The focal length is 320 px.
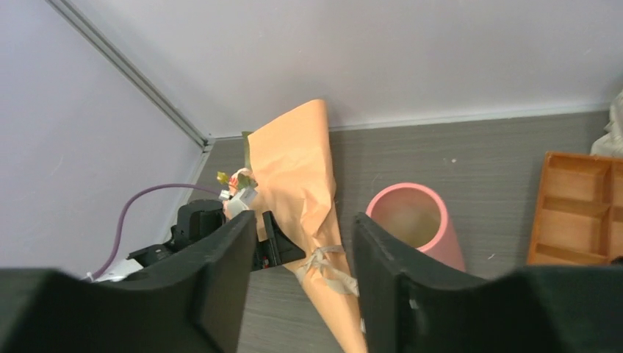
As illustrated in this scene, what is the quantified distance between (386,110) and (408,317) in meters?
0.75

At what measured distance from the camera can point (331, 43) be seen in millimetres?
647

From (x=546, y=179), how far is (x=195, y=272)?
0.64 m

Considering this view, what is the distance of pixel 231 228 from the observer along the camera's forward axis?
0.391 feet

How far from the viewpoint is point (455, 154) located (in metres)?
0.67

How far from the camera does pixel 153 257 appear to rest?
1.558 feet

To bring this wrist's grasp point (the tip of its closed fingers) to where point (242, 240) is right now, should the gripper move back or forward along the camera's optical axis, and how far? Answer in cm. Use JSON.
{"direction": "back", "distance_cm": 3.5}

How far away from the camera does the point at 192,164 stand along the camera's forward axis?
3.500 feet

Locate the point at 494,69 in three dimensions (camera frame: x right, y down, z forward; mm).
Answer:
(360, -213, 605)

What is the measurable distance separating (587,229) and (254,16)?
0.70 metres

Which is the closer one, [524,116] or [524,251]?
[524,251]

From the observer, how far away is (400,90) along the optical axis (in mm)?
707

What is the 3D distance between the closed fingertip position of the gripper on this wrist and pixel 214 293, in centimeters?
7.2

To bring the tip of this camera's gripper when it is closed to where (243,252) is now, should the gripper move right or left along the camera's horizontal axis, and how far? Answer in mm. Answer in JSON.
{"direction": "left", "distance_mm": 21}

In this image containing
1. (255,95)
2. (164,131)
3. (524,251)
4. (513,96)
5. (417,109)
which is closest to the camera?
(524,251)

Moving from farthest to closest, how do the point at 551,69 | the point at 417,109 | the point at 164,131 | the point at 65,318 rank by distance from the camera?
1. the point at 164,131
2. the point at 417,109
3. the point at 551,69
4. the point at 65,318

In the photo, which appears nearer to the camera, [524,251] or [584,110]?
[524,251]

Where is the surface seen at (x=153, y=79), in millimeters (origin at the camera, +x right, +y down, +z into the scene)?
(-432, -285, 887)

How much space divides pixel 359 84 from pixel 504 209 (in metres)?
0.39

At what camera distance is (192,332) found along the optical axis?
0.07m

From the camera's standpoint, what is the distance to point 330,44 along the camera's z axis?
2.134 ft

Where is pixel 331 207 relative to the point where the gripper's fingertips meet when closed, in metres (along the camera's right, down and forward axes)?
(0.052, 0.036, 0.498)

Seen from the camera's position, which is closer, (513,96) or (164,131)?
(513,96)

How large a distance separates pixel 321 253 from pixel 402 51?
42.2cm

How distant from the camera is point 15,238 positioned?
0.65m

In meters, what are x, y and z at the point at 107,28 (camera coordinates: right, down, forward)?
(-0.485, -0.369, 0.762)

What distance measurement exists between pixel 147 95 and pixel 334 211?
65.3cm
